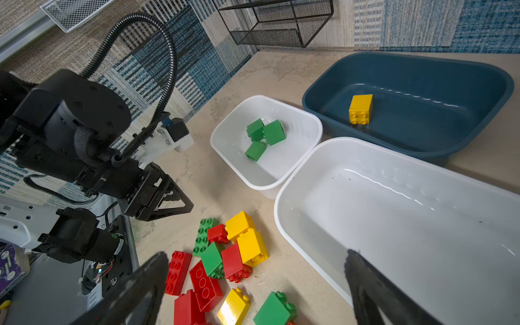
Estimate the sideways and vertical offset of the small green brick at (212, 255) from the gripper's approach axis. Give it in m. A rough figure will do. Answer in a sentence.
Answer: In the gripper's frame, pointing the fingers straight at the small green brick at (212, 255) calls for a shift of 0.07 meters to the left and 0.18 meters down.
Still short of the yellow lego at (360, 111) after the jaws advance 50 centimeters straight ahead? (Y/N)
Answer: N
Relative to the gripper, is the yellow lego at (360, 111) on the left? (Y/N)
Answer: N
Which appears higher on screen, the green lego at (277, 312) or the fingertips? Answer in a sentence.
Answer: The fingertips are higher in the 2D image.
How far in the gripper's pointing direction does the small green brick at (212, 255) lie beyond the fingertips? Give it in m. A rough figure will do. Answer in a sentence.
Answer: The along-axis distance from the fingertips to the small green brick at (212, 255) works out to 0.14 meters.
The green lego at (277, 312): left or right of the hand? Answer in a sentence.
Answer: Compared with the jaws, the green lego at (277, 312) is off to the right.
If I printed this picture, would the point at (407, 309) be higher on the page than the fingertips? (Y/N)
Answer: N.
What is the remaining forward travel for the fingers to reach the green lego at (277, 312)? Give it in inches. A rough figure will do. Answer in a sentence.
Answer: In the gripper's forward direction, the gap from the tips to the green lego at (277, 312) measures 2 inches.
